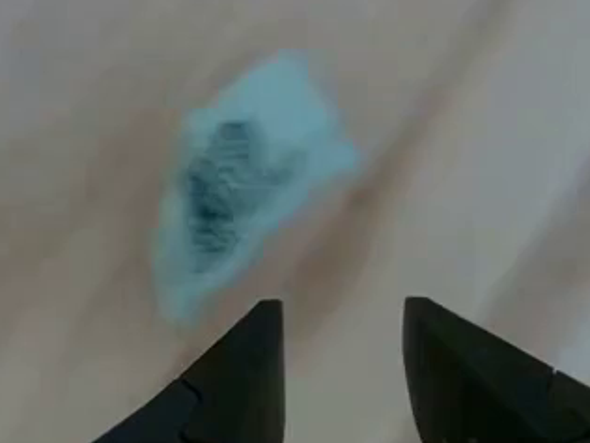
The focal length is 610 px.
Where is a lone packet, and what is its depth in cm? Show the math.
Location: (243, 195)
Opposite edges: (154, 250), (324, 94)
Apparent size = sqrt((324 - 154)^2 + (250 - 94)^2) = 231 px
True size: about 5.2 cm
Depth = focal length * true size / apparent size = 610 * 5.2 / 231 = 13.7 cm
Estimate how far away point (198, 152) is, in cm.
13.3
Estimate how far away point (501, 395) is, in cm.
6.9
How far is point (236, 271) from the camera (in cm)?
14.0
